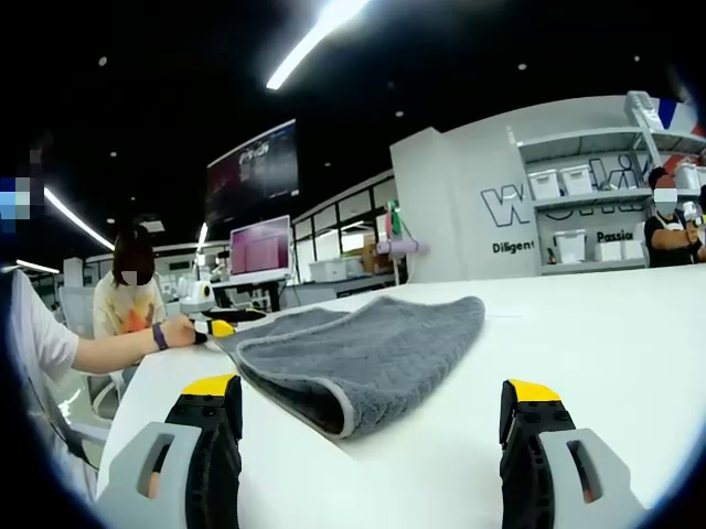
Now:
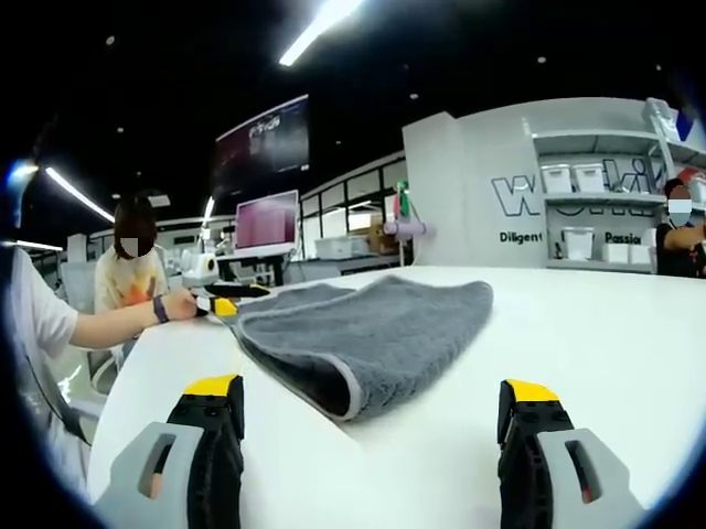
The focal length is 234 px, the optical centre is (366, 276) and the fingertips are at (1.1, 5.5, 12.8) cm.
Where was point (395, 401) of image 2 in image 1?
[388, 418]
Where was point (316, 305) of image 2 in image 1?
[311, 330]
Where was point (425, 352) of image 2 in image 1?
[416, 371]
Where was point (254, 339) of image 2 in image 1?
[252, 366]
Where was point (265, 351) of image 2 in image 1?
[263, 376]
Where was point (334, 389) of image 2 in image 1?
[330, 410]
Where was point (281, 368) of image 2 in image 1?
[280, 392]
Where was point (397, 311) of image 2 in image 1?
[391, 331]
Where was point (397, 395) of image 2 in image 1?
[389, 412]
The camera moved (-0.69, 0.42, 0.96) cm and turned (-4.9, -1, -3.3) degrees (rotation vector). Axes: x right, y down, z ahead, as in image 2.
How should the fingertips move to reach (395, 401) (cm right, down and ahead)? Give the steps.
In image 1: (388, 418)
Lens distortion: too large to triangulate
Estimated depth ~ 14.3 cm
Right of the camera ~ 2.0 cm
Down from the camera ~ 8.5 cm
Offset = (right, down, depth) - fingertips = (2.0, 8.5, 14.3) - (1.1, 5.5, 12.8) = (0.9, 3.0, 1.5) cm
Between the fingers? no
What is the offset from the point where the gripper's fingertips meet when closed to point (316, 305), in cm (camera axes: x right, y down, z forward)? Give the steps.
In image 1: (311, 330)
Lens distortion: small
With the camera's turn undone = (311, 330) rotated by (4.9, 1, 3.3) degrees = (314, 306)
Shift in x = 314 - 316 = -2 px, too small to triangulate
Estimated depth ~ 35.7 cm
Right of the camera ~ -7.9 cm
Down from the camera ~ 4.5 cm
Offset = (right, down, depth) - fingertips = (-7.9, 4.5, 35.7) - (1.1, 5.5, 12.8) = (-9.0, -1.0, 22.9) cm
Between the fingers? no
